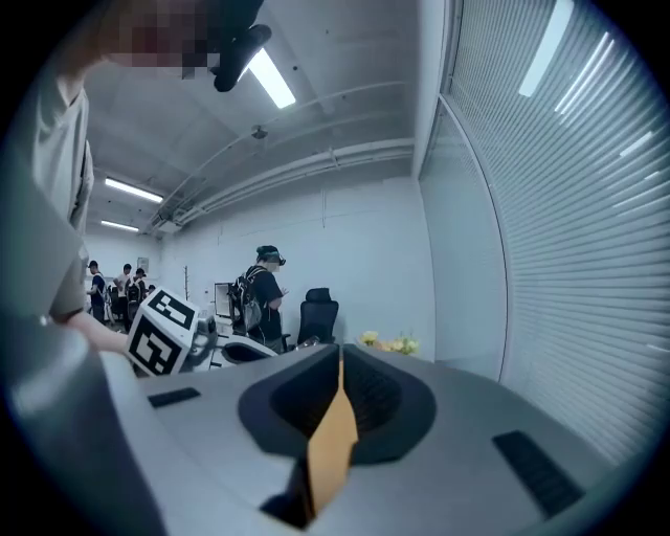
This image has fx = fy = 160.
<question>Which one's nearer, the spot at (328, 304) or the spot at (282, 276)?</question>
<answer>The spot at (328, 304).</answer>
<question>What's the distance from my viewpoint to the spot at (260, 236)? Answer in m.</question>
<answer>2.7 meters.</answer>
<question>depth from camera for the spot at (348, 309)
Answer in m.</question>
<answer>2.1 meters.</answer>
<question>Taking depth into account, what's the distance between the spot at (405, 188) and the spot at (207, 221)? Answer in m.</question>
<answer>4.5 meters.</answer>
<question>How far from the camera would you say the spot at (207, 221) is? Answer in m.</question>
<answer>3.3 meters.</answer>
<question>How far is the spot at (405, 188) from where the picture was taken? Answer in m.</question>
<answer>2.1 meters.</answer>
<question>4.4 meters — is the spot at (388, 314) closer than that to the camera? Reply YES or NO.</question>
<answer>YES.</answer>
